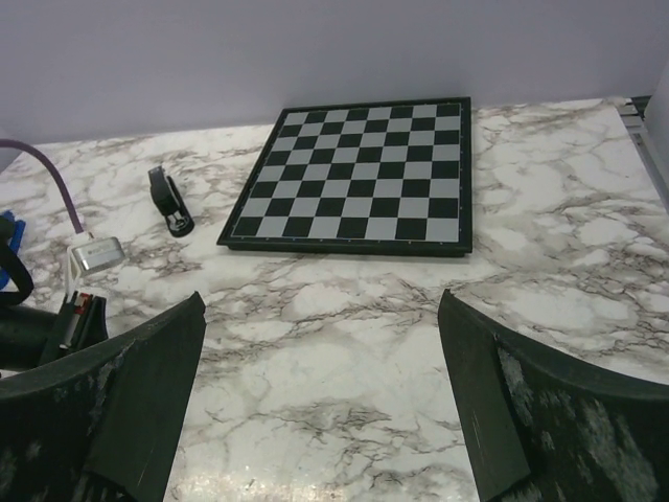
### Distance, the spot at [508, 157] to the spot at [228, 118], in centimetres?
49.1 centimetres

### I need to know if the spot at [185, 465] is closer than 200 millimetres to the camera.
nope

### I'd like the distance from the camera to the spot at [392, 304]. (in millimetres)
448 millimetres

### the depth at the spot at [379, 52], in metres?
0.620 metres

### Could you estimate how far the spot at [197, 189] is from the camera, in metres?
0.652 metres

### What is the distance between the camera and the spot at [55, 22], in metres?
0.659 metres

